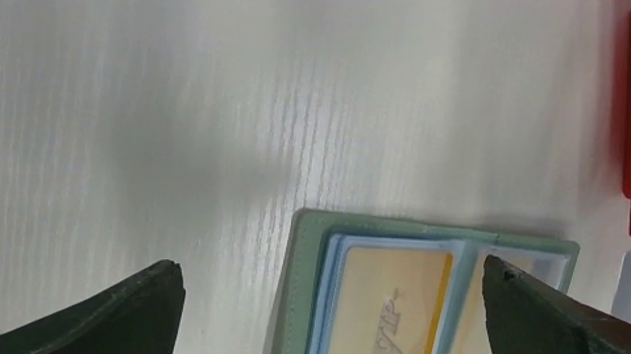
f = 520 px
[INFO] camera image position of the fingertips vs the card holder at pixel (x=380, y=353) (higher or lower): Higher
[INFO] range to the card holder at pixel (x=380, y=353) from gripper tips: 8.8 cm
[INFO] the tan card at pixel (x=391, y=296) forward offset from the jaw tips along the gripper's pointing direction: 3.0 cm
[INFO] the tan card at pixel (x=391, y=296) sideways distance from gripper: Right 2.6 cm
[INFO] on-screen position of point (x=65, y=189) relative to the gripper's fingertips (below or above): Above
